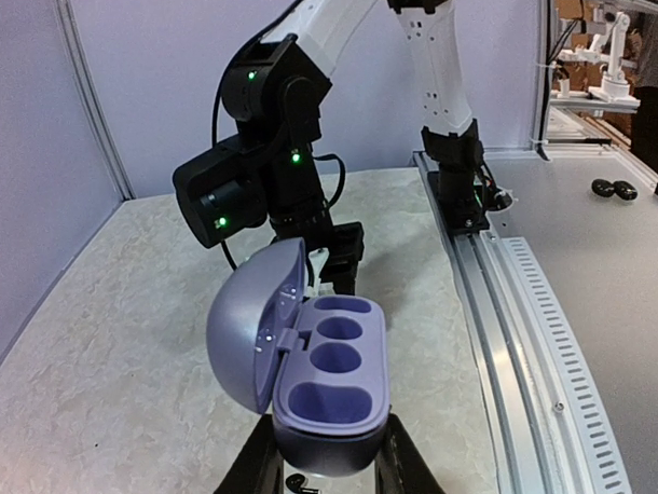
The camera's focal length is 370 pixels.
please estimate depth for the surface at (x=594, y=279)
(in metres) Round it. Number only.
0.41
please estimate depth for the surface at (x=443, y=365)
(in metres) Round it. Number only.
0.36
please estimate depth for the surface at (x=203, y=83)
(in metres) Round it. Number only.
0.70
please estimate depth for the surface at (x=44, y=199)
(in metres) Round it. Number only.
0.59
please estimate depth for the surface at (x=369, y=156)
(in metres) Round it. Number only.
0.79
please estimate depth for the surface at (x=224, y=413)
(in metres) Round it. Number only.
0.35
